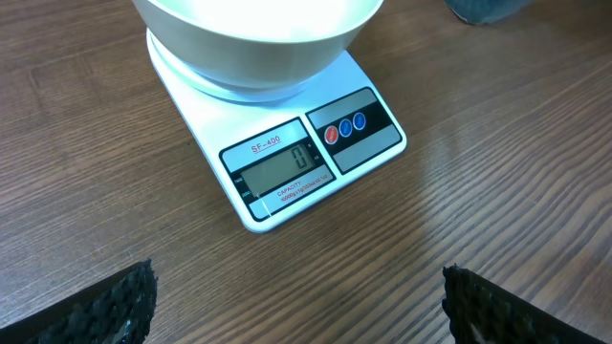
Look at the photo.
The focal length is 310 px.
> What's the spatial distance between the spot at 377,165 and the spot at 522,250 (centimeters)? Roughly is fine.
15
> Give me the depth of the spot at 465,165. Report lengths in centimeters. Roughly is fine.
29
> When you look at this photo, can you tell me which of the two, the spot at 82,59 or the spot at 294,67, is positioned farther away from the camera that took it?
spot at 82,59
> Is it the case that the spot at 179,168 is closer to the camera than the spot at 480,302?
No.
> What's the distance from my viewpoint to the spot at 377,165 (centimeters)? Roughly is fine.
25
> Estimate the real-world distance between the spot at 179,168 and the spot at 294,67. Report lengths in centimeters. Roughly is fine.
11
